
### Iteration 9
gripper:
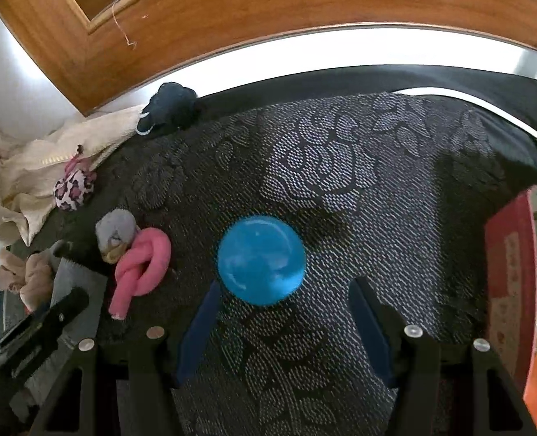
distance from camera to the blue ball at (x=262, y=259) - 13 cm
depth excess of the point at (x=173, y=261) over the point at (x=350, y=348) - 6 cm
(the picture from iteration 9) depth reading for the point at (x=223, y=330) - 17 cm
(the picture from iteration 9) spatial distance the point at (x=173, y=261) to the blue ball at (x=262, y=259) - 10 cm

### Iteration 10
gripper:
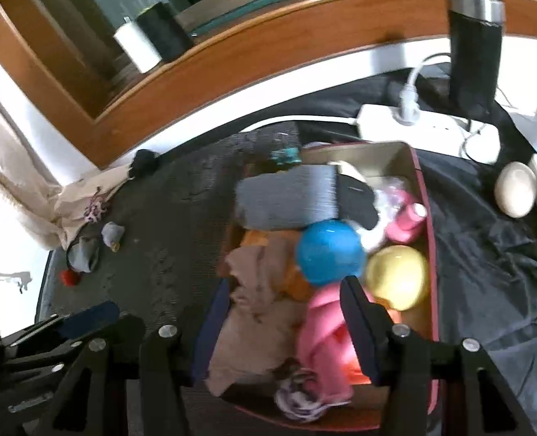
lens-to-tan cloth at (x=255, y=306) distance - 17 cm
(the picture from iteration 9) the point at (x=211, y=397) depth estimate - 15 cm
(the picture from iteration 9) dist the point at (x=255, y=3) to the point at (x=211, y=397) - 33 cm
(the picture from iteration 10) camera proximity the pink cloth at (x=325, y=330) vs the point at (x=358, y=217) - The pink cloth at (x=325, y=330)
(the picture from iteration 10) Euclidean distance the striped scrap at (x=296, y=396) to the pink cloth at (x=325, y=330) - 5 cm
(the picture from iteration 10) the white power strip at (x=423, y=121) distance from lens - 24 cm
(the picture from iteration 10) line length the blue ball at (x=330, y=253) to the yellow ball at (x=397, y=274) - 5 cm
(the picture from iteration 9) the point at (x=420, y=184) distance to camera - 17 cm
